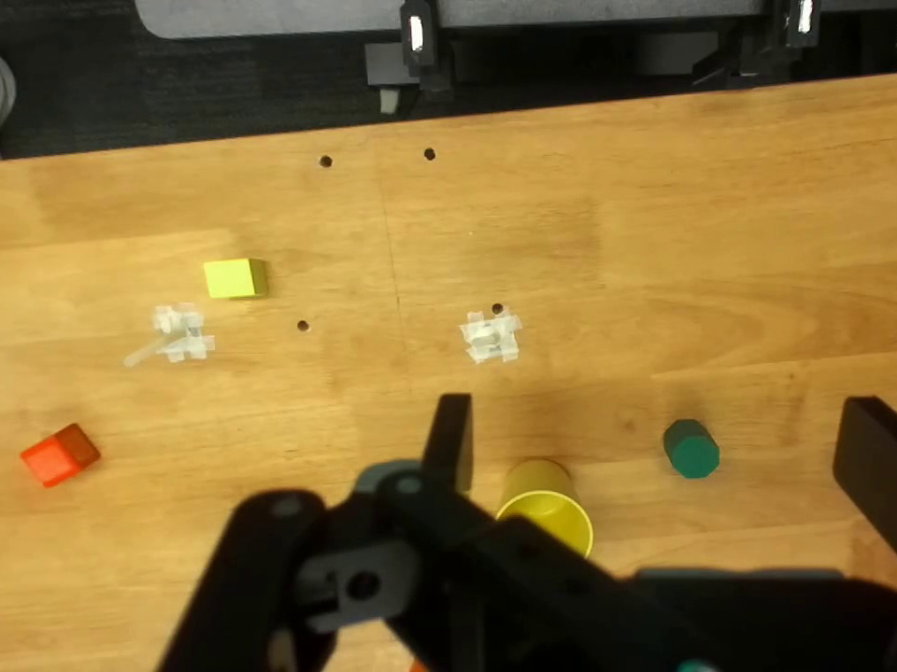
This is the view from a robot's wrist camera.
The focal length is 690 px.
**Please check if the short green block seen at (691, 455)'s width goes beyond 2.4 cm.
[A] No
[B] Yes**
[B]

**Please determine how far apart the small yellow block seen at (234, 278) and the short green block seen at (691, 455) are.
[A] 38 cm
[B] 19 cm**
[A]

**How far off is the red block seen at (58, 456) from whoever took this picture?
[A] 79 cm
[B] 55 cm**
[B]

